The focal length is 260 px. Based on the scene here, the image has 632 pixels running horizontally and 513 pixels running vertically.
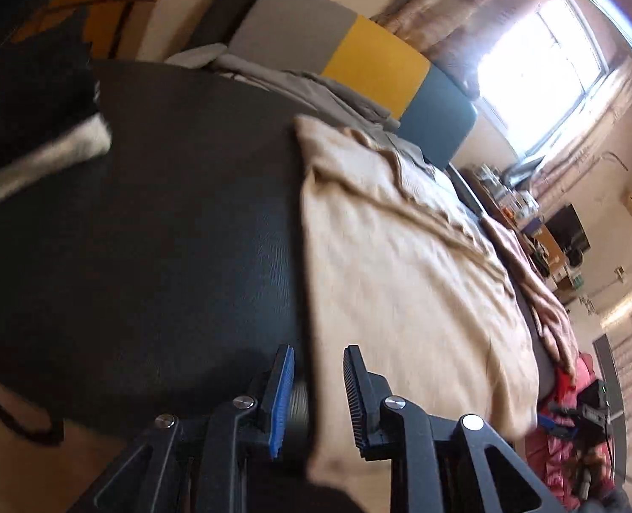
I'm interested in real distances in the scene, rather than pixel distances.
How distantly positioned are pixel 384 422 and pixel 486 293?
1.069 ft

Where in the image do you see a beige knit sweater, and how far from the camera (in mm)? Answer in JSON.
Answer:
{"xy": [409, 284], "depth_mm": 224}

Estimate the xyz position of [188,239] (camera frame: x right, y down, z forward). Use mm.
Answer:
(-85, -13, 160)

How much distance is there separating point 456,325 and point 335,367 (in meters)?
0.153

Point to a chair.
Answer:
[374,59]

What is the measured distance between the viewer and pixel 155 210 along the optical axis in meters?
0.158

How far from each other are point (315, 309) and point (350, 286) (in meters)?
0.038

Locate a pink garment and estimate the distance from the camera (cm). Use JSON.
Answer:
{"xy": [536, 292], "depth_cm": 54.2}

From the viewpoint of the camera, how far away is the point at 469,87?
0.887m

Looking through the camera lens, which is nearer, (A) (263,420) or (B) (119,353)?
(A) (263,420)

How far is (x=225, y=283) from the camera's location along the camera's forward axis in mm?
152

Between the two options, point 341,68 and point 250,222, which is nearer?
point 250,222

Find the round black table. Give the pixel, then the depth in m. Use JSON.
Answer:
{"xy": [174, 241], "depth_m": 0.153}

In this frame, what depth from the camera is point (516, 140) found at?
131.1 cm

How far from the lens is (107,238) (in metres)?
0.127

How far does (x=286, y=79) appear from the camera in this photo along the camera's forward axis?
706mm

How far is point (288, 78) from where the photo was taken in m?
0.711

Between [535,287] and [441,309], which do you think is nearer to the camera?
[441,309]

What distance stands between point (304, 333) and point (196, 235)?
0.322 feet

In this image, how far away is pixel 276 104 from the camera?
1.317ft

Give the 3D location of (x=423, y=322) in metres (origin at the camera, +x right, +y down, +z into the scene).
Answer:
(0.092, 0.055, 0.204)
